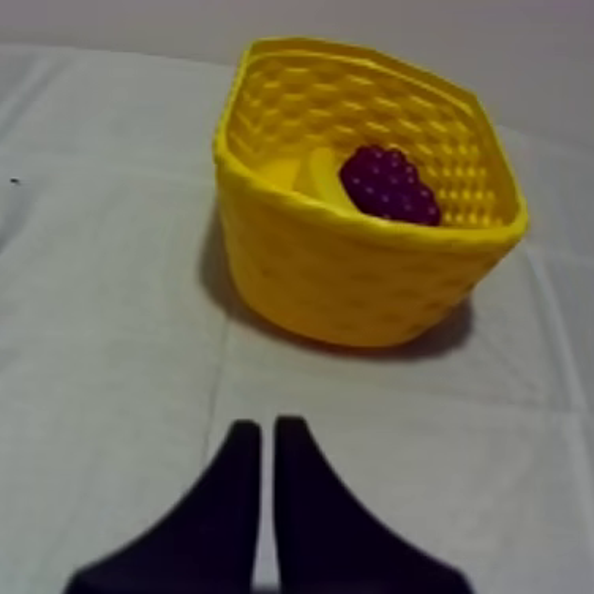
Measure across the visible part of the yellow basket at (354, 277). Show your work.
True size ≈ 16.1 cm
Edges: (213, 149), (507, 252)
Apparent size = √((507 − 213)² + (252 − 149)²) = 312 px
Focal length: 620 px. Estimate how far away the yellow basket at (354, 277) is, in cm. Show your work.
Distance = focal length × true size ÷ apparent size = 620 × 16.1 ÷ 312 = 32.0 cm
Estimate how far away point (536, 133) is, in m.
0.647
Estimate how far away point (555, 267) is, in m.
0.471
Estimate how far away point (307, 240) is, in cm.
29.7
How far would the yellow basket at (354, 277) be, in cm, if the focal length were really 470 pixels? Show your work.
Distance = focal length × true size ÷ apparent size = 470 × 16.1 ÷ 312 = 24.3 cm
